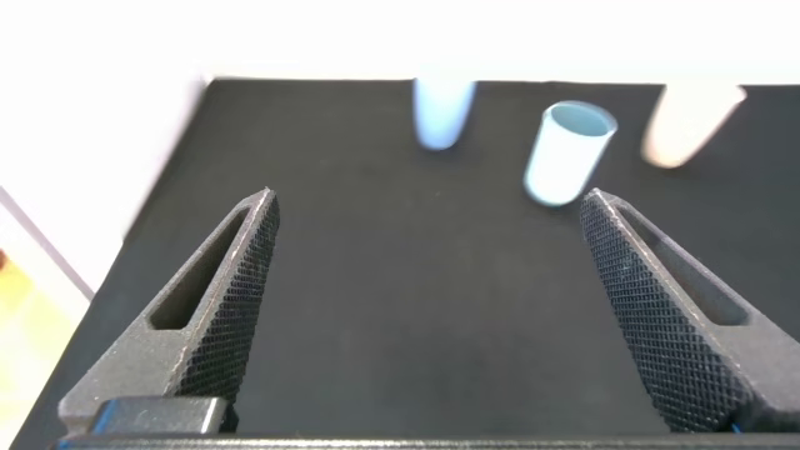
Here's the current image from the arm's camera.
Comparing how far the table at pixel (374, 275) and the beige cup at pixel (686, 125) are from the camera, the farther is the beige cup.
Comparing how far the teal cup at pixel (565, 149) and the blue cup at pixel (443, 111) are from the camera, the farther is the blue cup.
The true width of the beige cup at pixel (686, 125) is 0.08 meters.
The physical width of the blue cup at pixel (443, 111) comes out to 0.07 meters.
